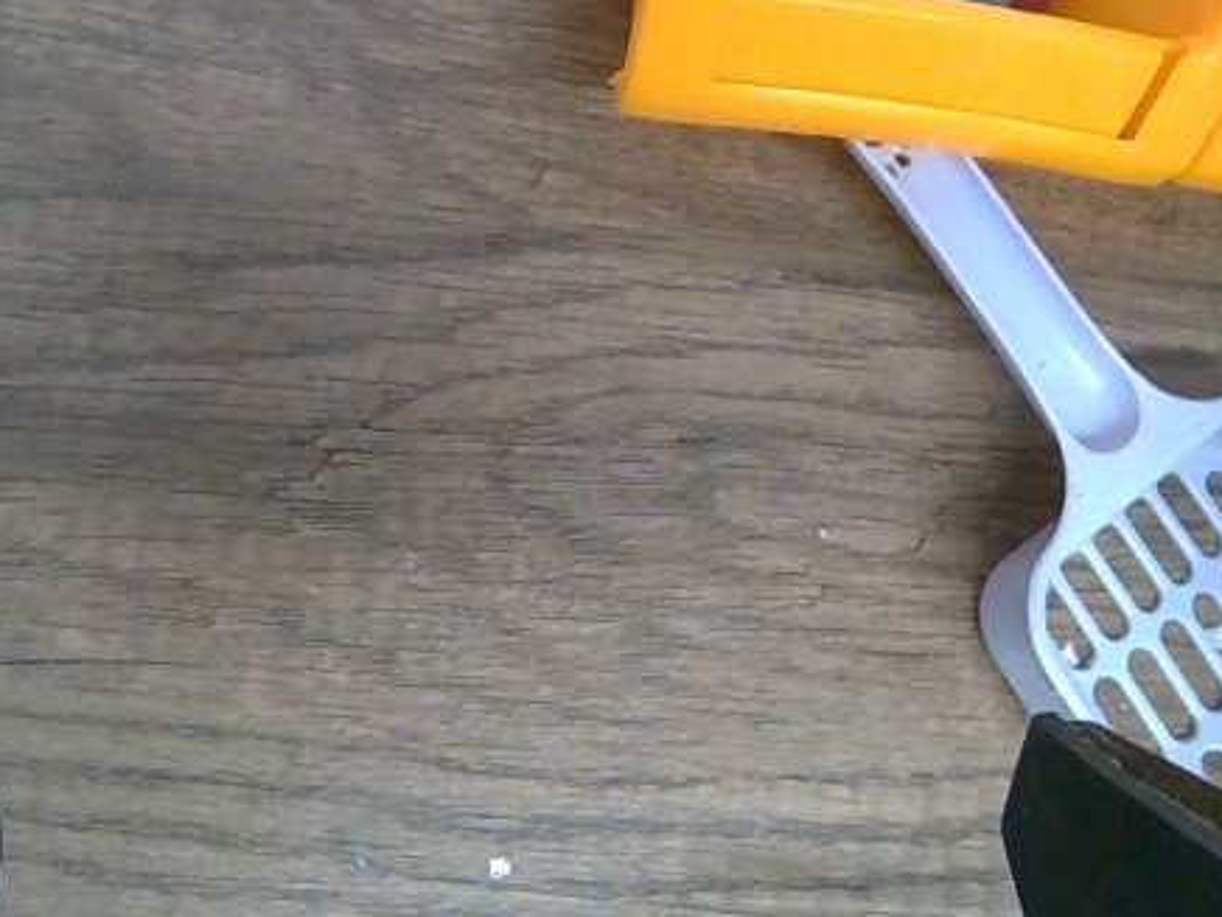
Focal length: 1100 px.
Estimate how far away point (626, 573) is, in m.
0.22
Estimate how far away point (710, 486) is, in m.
0.22
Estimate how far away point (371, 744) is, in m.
0.20
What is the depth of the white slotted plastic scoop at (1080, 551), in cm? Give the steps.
Actual size ~ 6.8 cm
Opposite edges: (998, 664), (1191, 402)
Size in pixels = sqrt((1191 - 998)**2 + (664 - 402)**2) = 325 px
Distance = focal length * actual size / size in pixels = 1100 * 6.8 / 325 = 23.0 cm
